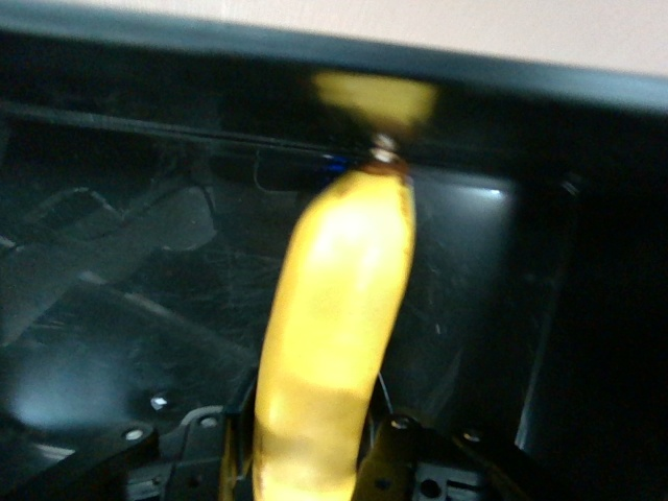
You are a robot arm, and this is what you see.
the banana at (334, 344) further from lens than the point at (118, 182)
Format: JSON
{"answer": false}
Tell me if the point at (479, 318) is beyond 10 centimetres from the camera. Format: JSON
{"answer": true}
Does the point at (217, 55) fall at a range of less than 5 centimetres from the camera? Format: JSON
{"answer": false}
